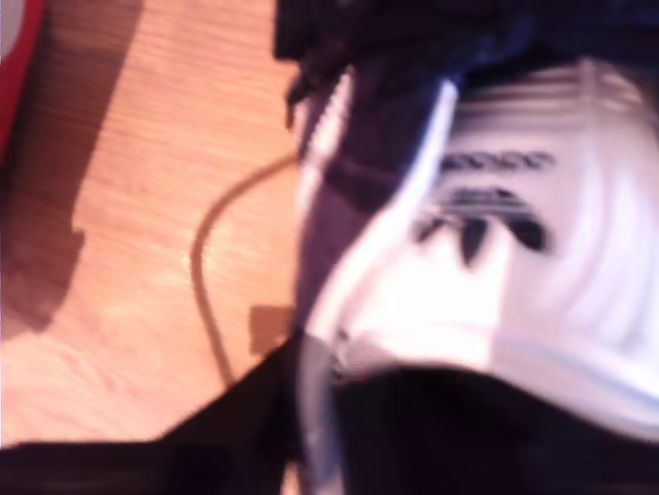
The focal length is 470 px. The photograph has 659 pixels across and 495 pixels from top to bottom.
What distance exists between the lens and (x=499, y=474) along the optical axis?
63mm

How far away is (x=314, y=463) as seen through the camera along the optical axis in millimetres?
93

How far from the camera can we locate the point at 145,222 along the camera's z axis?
0.164 m

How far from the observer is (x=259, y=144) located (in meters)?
0.156

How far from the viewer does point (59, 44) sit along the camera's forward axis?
0.519ft

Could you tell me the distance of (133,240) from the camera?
0.166m

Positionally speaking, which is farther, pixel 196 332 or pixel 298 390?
pixel 196 332

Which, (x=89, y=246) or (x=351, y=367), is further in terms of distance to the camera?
(x=89, y=246)

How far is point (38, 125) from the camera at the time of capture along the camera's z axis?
0.534 feet

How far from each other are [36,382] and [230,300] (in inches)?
3.24

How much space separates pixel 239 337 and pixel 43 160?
0.303 feet

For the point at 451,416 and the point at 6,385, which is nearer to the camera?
the point at 451,416

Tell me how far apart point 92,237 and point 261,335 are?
0.227 feet

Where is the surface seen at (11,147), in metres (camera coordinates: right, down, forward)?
(-0.113, -0.035, 0.165)

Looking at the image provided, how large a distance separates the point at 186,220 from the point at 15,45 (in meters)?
0.073

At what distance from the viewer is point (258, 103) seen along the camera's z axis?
0.506ft

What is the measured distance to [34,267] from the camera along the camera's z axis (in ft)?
0.560

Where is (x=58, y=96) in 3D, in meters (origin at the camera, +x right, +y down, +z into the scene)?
(-0.095, -0.052, 0.161)

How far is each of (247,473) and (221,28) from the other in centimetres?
13.2

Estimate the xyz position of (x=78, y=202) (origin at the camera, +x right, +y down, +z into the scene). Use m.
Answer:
(-0.090, -0.016, 0.166)

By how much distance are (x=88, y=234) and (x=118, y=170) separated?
2.6 cm
